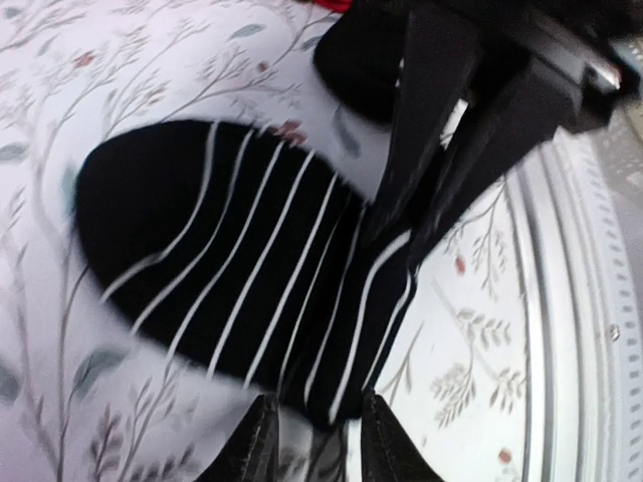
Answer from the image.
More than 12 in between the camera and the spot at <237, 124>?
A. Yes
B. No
B.
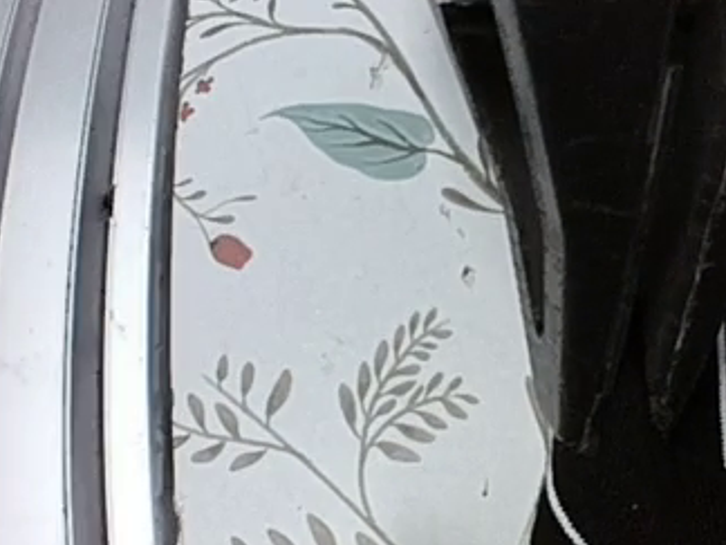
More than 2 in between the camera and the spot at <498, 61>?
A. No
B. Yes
B.
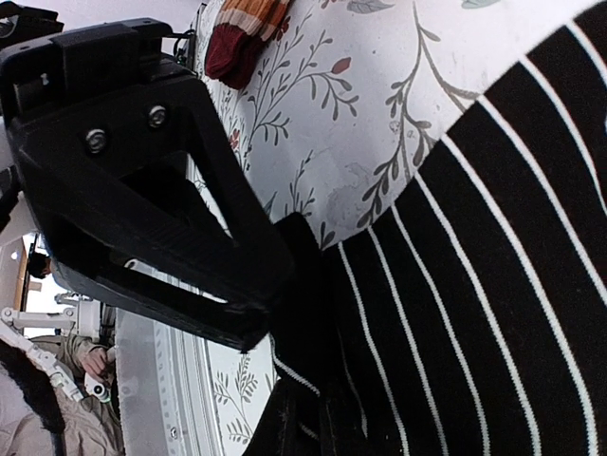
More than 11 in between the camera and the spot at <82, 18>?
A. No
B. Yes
B.
